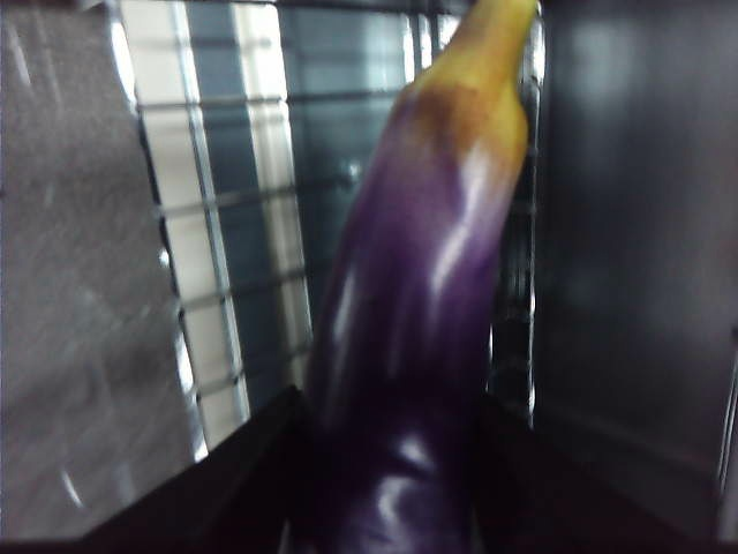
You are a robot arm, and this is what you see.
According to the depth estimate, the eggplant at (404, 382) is 92 millimetres from the camera.
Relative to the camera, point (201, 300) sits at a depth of 209 millimetres.
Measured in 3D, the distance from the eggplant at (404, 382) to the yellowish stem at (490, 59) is 64 millimetres.
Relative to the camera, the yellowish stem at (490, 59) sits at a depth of 101 millimetres.
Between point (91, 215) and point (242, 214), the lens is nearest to point (91, 215).
